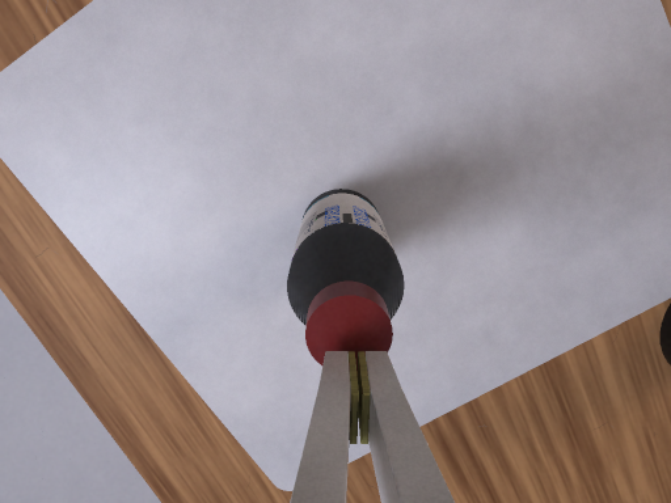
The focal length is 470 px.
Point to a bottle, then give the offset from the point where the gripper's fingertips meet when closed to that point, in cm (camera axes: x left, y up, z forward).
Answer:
(345, 277), offset (0.3, 3.2, 1.5)

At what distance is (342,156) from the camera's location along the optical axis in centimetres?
28.2

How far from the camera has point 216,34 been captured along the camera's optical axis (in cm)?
26.2

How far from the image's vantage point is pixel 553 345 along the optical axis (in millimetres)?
322

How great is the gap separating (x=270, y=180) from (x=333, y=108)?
0.06 m

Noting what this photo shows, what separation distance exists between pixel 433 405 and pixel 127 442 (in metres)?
0.23

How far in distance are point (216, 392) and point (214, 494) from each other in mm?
92

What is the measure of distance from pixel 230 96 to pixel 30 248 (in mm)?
162

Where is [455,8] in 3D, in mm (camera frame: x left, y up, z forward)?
(-66, 134, 258)

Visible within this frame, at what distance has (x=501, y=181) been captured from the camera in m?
0.29

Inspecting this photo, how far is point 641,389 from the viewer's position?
1.096 ft

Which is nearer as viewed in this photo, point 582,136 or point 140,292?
point 582,136

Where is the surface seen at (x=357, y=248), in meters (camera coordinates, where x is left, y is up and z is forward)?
(-0.009, 0.001, 0.186)

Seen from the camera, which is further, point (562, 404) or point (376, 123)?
point (562, 404)

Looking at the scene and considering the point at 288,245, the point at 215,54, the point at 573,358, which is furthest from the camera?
the point at 573,358

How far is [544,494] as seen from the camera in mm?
362

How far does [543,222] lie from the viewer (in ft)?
0.97

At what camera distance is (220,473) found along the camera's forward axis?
35.4cm
